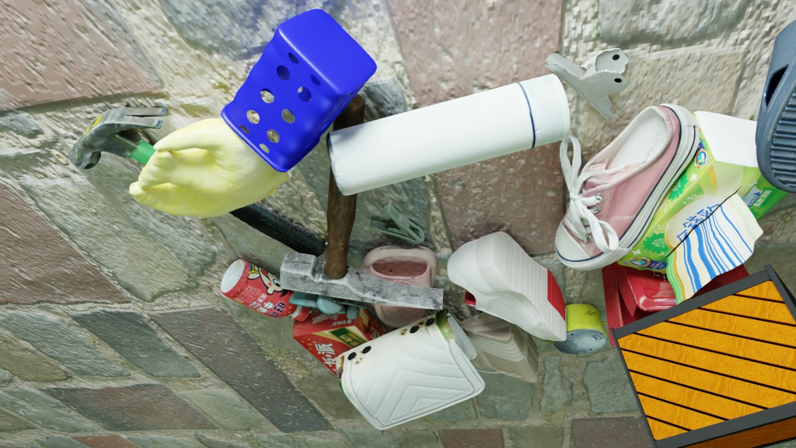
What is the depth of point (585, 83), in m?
0.527
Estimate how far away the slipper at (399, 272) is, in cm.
84.0
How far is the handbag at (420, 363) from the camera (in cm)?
89.1
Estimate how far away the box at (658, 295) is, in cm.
76.1
